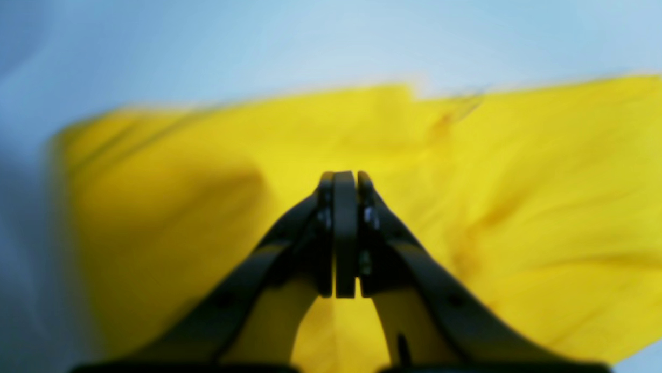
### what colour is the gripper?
It's black.

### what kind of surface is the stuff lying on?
It looks like a plain, pale blue-grey surface, too blurry to tell the material.

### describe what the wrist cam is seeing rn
A blurry yellow item that looks like fabric fills most of the view, with some folds and shadows on it. The dark gripper reaches in from the bottom centre. Behind it all is a plain pale blue-grey background.

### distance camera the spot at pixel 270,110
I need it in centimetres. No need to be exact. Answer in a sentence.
From the lens, the spot at pixel 270,110 is about 20 cm away.

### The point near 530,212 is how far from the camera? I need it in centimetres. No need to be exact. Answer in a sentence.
The distance between the lens and the point near 530,212 is 21 cm.

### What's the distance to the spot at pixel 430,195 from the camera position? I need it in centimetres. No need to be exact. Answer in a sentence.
The photo places the spot at pixel 430,195 at a depth of 20 cm.

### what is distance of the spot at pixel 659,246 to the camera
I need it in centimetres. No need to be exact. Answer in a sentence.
The z-distance from the camera to the spot at pixel 659,246 is 22 cm.

